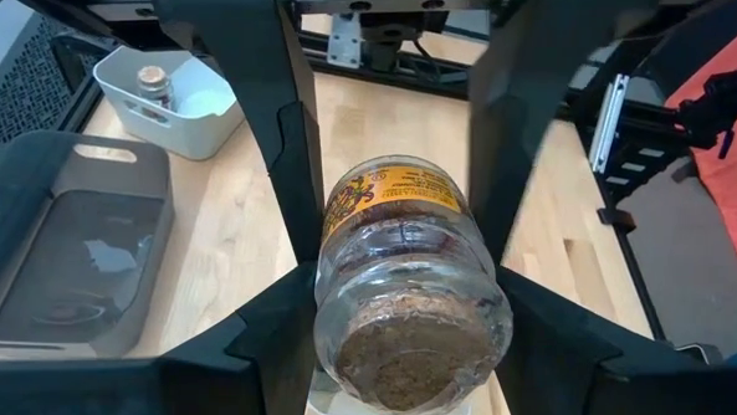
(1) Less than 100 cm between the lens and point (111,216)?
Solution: yes
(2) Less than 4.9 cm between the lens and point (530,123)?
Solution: no
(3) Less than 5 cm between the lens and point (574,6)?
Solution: no
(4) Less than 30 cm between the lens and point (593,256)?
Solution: no
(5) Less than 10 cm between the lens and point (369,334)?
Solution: yes
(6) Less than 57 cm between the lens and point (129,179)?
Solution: yes
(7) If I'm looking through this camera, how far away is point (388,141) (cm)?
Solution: 58.6 cm
